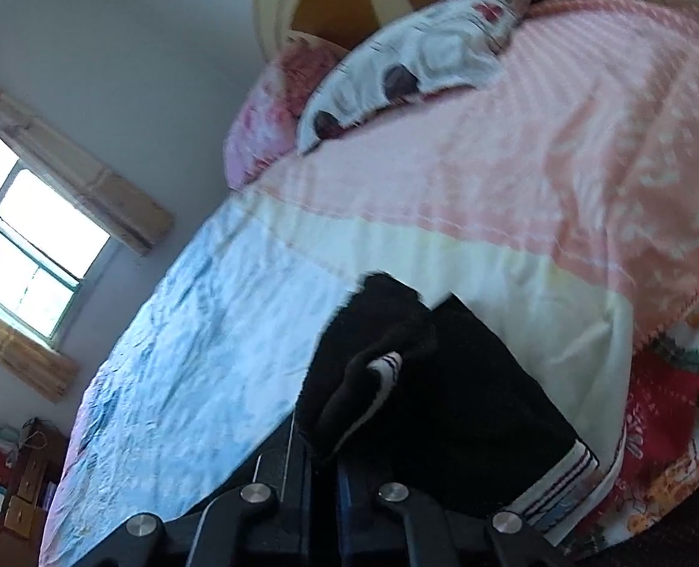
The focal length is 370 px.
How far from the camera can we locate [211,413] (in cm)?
41.2

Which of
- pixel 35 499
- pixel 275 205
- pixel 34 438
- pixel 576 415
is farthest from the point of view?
pixel 34 438

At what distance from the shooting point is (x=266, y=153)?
111.9cm

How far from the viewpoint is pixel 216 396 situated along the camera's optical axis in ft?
1.41

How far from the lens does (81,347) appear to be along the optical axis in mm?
2064

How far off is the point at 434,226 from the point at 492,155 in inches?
3.19

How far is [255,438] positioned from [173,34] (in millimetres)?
2614

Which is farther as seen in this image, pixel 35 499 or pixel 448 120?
pixel 35 499

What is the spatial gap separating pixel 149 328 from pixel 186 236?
1.33 metres

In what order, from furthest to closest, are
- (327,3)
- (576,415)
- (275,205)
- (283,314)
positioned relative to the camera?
(327,3) > (275,205) > (283,314) > (576,415)

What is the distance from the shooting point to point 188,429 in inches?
17.21

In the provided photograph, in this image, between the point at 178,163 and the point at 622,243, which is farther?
the point at 178,163

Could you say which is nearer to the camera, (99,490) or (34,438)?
(99,490)

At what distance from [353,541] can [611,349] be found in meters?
0.12

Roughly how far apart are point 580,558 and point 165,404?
2.015ft

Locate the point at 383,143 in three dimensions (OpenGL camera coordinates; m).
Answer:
(0.057, 0.222, -0.555)

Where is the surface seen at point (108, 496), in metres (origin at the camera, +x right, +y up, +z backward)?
(-0.458, -0.400, -0.509)

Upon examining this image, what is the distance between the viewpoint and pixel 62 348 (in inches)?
78.83

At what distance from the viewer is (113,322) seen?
214.4cm

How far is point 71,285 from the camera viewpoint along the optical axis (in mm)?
2017

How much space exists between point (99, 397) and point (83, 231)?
1.54 m

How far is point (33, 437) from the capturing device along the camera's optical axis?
1753mm

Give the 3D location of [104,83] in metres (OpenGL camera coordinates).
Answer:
(-1.521, 1.359, -1.752)
